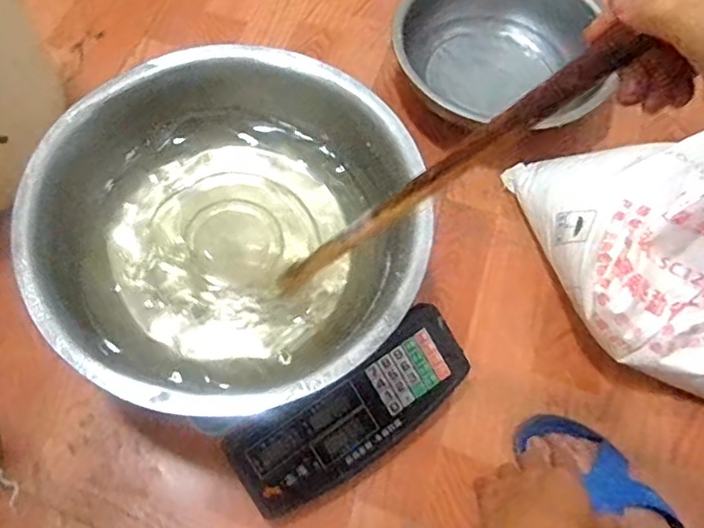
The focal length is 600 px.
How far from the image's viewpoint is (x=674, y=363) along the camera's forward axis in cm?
81.0

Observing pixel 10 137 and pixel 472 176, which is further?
pixel 472 176

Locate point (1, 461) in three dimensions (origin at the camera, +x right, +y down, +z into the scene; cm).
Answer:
(-45.9, 25.9, 72.9)

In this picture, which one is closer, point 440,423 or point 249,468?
point 249,468

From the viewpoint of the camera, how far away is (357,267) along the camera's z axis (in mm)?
757

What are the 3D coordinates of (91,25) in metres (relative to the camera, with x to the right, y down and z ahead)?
(-0.500, -0.458, 1.053)

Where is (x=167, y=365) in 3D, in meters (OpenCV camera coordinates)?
(-0.219, 0.119, 0.680)

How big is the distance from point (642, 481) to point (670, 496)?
0.106 feet

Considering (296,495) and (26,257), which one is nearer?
(26,257)

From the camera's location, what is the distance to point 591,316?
794 millimetres

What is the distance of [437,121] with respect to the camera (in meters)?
1.041

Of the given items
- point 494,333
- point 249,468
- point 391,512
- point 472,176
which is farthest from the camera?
point 472,176

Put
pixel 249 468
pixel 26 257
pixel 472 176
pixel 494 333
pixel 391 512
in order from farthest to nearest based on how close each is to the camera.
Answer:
1. pixel 472 176
2. pixel 494 333
3. pixel 391 512
4. pixel 249 468
5. pixel 26 257

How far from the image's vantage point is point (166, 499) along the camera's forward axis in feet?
2.438

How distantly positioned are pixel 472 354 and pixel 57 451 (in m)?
0.574

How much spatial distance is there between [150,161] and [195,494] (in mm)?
438

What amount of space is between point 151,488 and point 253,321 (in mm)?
259

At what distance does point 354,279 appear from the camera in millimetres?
754

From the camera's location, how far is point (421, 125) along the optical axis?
1047 mm

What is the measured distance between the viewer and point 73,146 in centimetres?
69.2

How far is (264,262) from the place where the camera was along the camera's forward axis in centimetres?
75.9

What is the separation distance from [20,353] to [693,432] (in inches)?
35.82

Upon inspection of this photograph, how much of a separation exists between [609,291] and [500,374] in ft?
0.582
